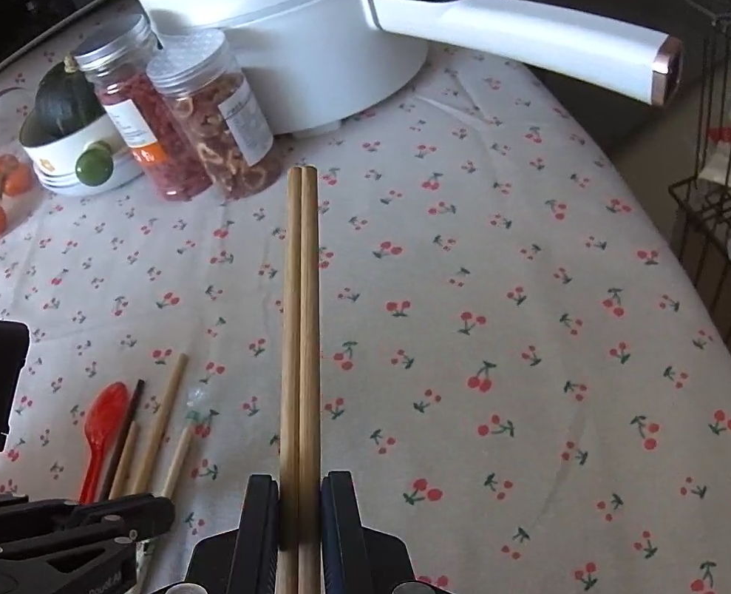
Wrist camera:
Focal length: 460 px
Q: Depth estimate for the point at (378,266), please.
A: 13.2 in
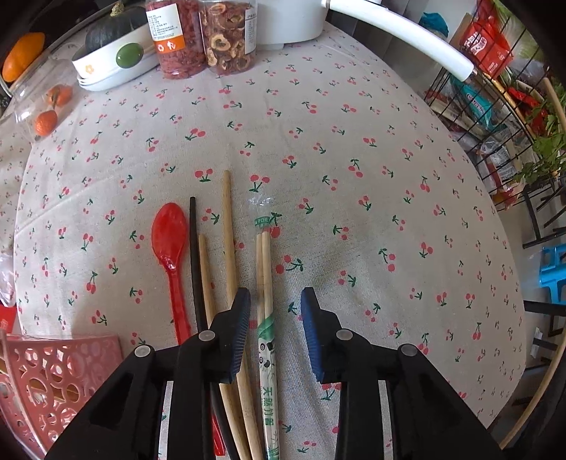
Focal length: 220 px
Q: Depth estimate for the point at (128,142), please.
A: 6.1 in
